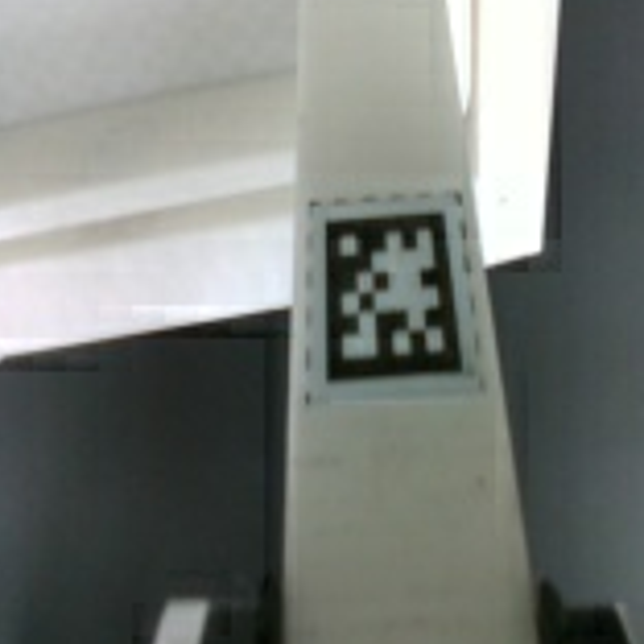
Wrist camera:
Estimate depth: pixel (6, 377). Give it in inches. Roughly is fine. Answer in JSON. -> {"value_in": 10}
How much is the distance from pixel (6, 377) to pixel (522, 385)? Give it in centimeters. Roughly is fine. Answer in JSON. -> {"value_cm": 20}
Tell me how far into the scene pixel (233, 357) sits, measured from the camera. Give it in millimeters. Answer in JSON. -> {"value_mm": 252}
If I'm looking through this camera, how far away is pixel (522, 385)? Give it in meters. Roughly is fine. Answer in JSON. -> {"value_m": 0.26}
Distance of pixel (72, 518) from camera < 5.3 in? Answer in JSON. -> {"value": false}
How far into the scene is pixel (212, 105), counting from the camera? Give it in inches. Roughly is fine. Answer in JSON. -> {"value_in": 8}
